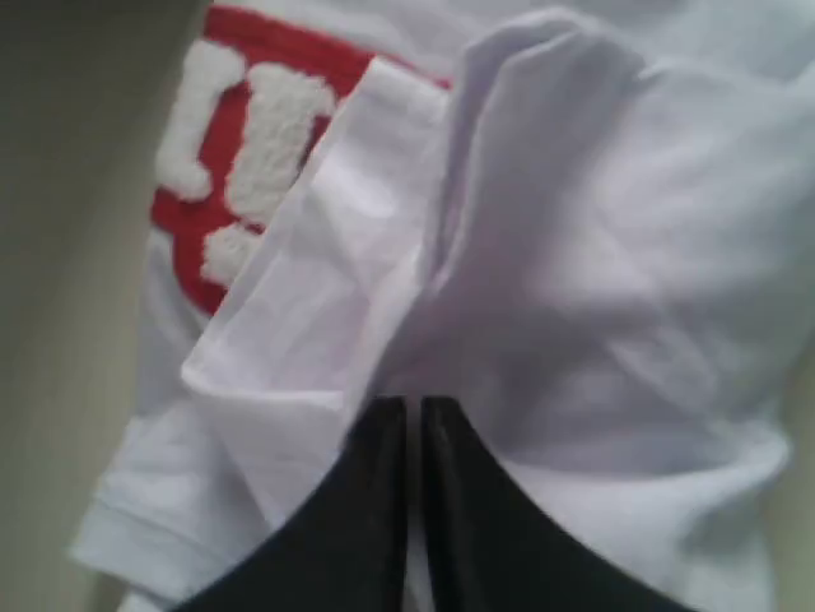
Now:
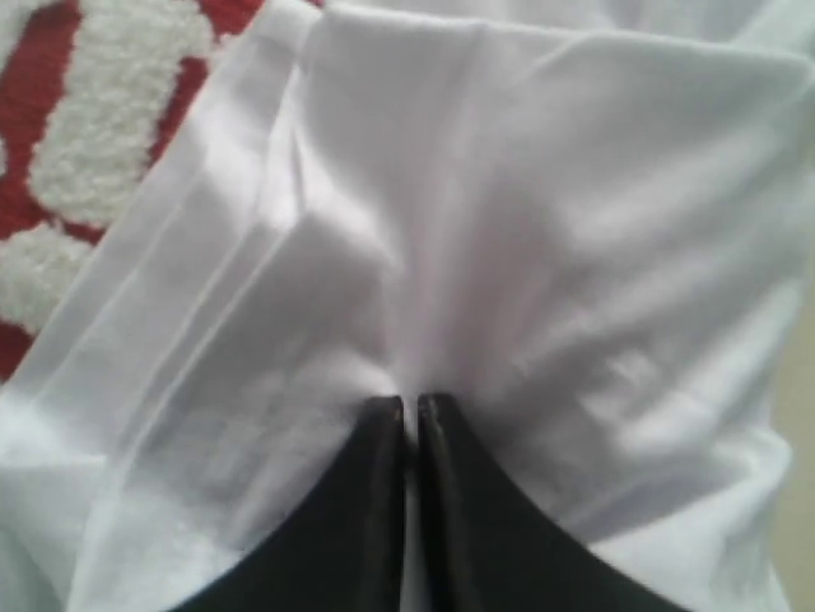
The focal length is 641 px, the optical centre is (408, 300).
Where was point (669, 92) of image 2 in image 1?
out of view
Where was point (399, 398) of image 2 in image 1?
moved
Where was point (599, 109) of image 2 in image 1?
out of view
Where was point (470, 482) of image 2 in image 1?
on the gripper
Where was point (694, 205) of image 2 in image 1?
out of view
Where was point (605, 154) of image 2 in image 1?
out of view
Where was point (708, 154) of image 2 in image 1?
out of view
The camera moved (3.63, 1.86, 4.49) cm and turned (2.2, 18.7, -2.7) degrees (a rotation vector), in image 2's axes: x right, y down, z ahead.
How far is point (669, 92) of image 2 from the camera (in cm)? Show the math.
Same point in image 1: out of view, so can't triangulate
Depth: about 12.5 cm
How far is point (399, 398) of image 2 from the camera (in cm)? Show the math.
Same point in image 1: it moved, so can't triangulate
Depth: about 12.2 cm
